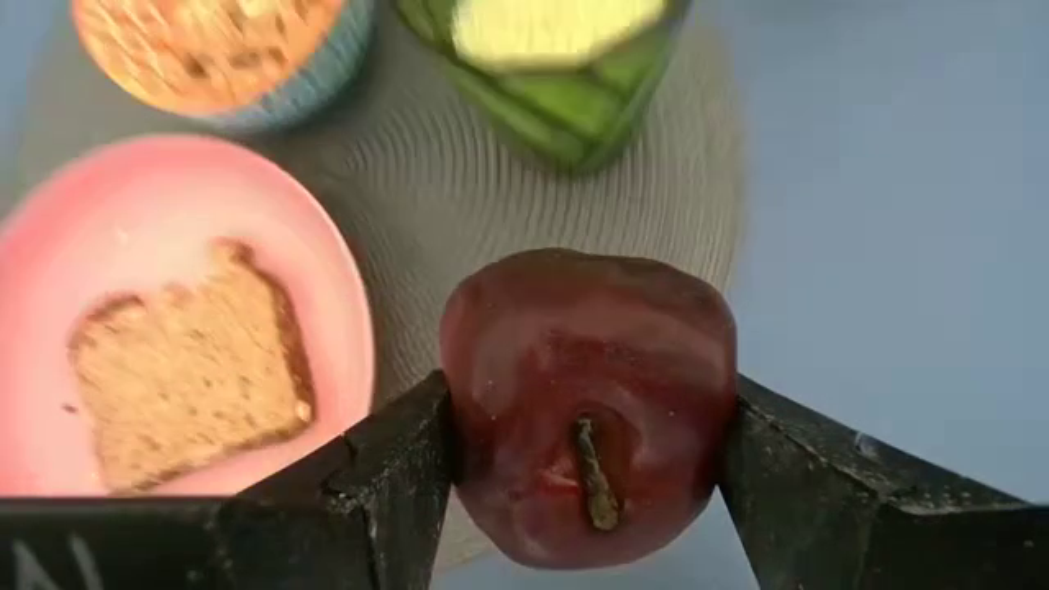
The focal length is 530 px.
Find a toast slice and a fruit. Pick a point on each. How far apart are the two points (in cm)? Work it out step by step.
Toast slice: pixel (187, 358), depth ≈ 22.9 cm
Fruit: pixel (587, 338), depth ≈ 8.5 cm
Difference in the image plane ≈ 15.9 cm
Depth difference = 22.9 − 8.5 = 14.4 cm
Total distance = √(difference in the image plane² + depth difference²) = √(15.9² + 14.4²) = 21.5 cm
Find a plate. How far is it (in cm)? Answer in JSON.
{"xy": [110, 230], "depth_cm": 24.3}
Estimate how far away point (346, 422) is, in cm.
22.0
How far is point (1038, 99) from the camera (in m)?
0.209
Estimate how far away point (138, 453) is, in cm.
22.7
